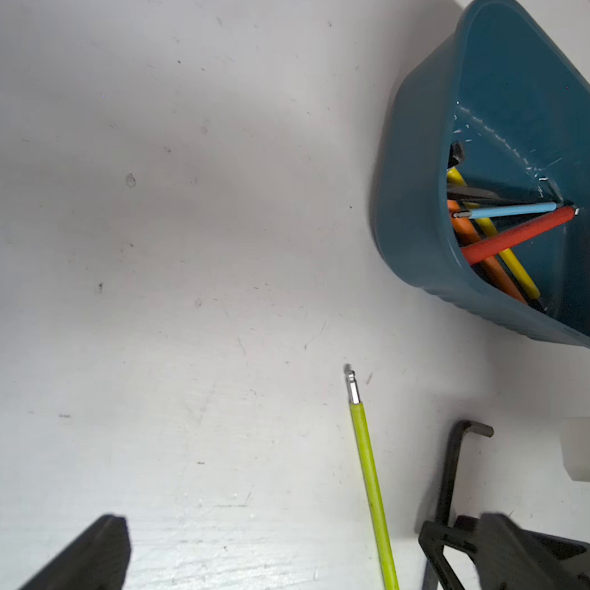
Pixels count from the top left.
wrist view, how much up or down to line the jaws with the dark teal storage box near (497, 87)?
Up: 0.100 m.
Which way is the dark teal storage box, left or right of the gripper jaws?
Right.
How much distance separates the camera from the dark teal storage box?
Approx. 0.258 m.
